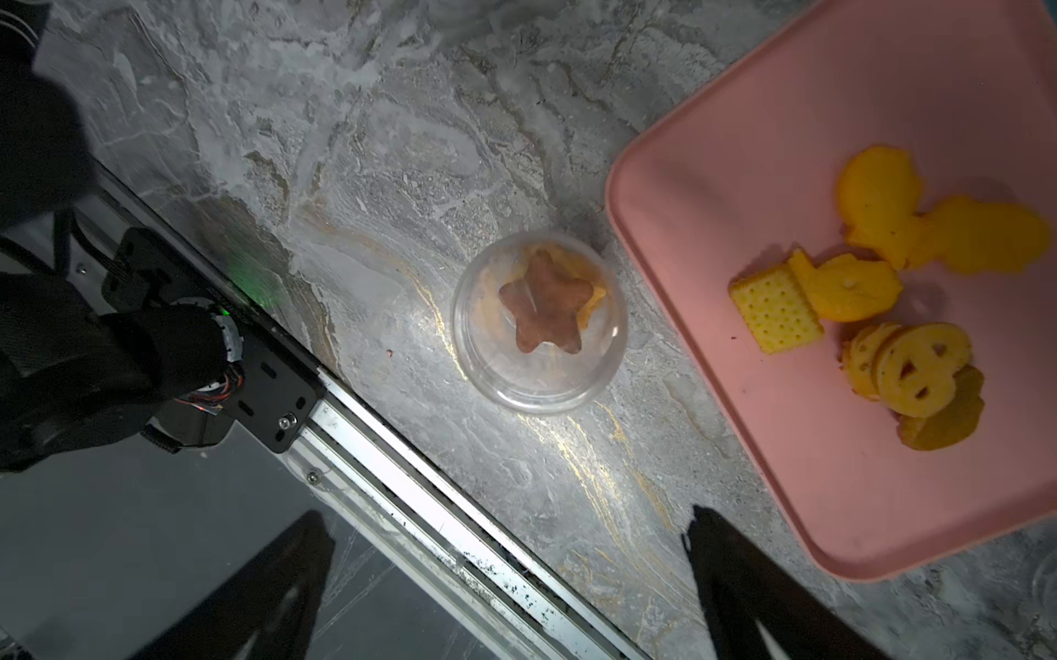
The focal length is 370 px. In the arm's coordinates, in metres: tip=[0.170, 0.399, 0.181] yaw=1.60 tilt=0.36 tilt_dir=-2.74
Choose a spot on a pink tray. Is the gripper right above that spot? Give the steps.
Pink tray: at (930, 76)
Where the gripper would land: (547, 366)
Gap right in the picture ≈ 0.204 m
Gap up in the picture ≈ 0.162 m
Picture right, in the arm's axes = (cos(yaw), sin(yaw)) = (cos(1.60), sin(1.60)) = (-0.029, 1.000)
Picture up, in the arm's axes = (-sin(yaw), cos(yaw)) = (-1.000, -0.029)
Move = gap right · picture right + gap up · picture up = 0.204 · (-0.029, 1.000) + 0.162 · (-1.000, -0.029) = (-0.168, 0.199) m
Goal = tip + move = (0.170, 0.399) + (-0.168, 0.199) = (0.002, 0.598) m
Distance to move = √((-0.168)² + 0.199²) = 0.260 m
Lined up (within 0.02 m)? 0.260 ≥ 0.02, so no
